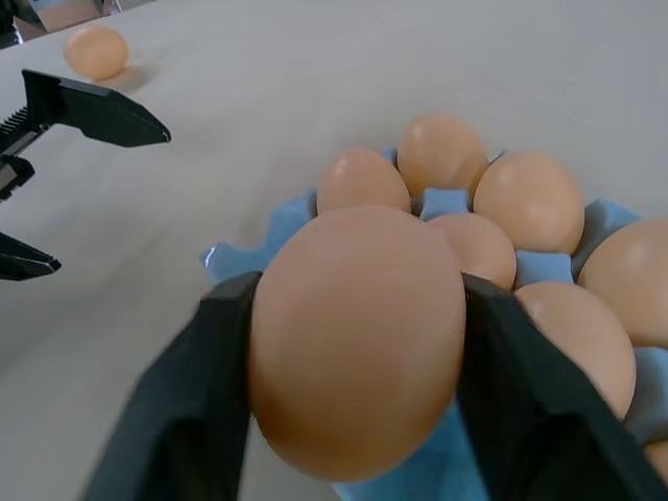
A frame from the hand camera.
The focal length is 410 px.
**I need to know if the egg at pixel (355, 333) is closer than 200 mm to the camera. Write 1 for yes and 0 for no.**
1

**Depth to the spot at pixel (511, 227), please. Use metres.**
Depth: 0.159 m.

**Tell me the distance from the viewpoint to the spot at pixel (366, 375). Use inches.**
It's 2.7 in away.

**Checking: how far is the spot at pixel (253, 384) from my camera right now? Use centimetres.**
I'd estimate 7.2 cm.

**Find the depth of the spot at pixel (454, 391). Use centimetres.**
That's 7.8 cm.

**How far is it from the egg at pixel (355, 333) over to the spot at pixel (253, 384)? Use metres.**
Around 0.021 m.

